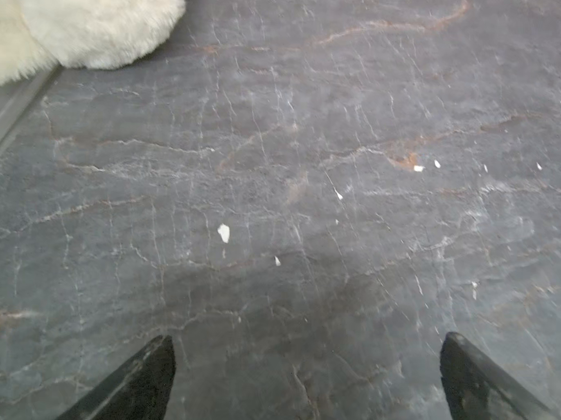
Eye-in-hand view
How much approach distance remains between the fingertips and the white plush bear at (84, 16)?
Roughly 0.130 metres
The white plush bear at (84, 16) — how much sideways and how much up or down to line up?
Left: 0.132 metres, then up: 0.105 metres
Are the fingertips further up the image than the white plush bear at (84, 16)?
No
